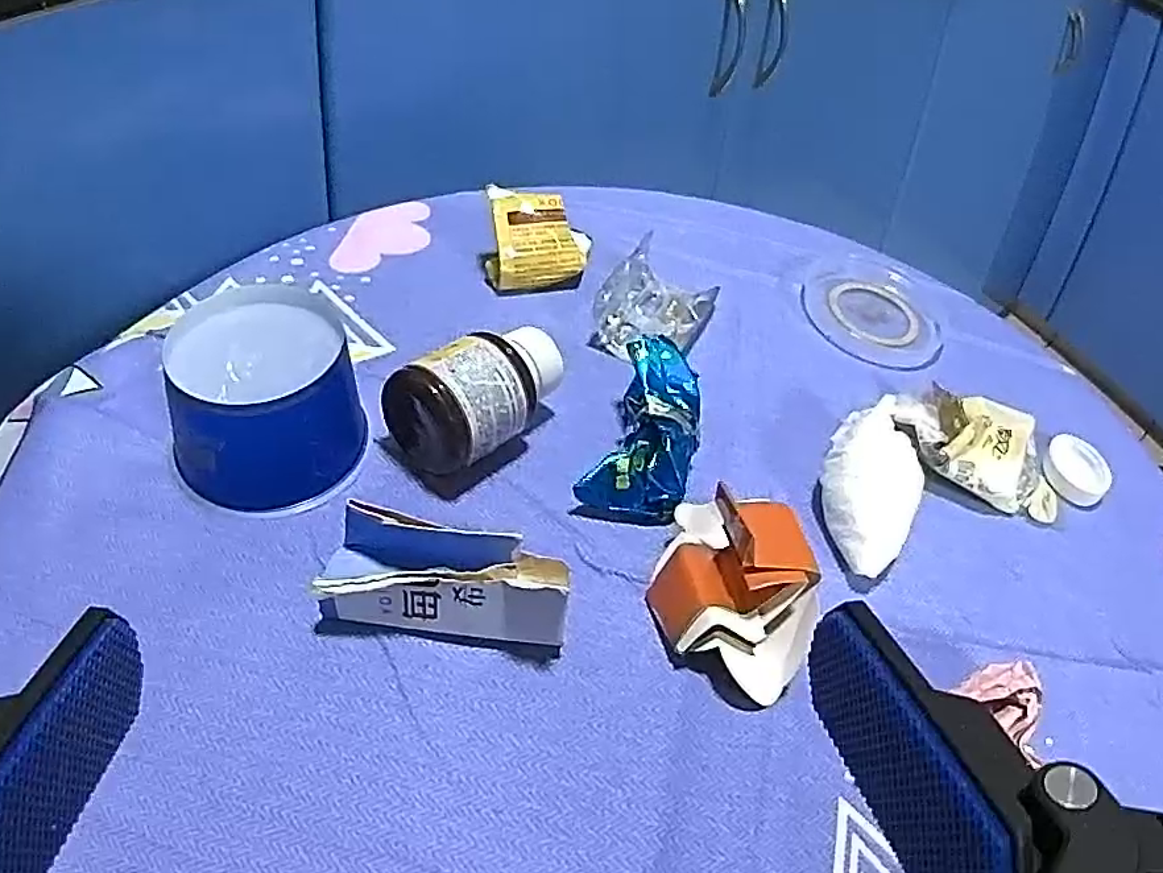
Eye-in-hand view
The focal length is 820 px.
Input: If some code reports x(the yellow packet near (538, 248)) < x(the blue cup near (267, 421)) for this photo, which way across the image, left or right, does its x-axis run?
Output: left
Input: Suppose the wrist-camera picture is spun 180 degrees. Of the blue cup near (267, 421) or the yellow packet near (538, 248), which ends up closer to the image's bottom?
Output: the yellow packet
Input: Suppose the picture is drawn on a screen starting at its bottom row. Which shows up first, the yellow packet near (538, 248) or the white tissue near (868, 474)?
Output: the white tissue
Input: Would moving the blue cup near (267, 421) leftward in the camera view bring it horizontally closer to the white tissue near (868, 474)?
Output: no
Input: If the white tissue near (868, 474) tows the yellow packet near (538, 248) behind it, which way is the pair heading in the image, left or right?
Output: right
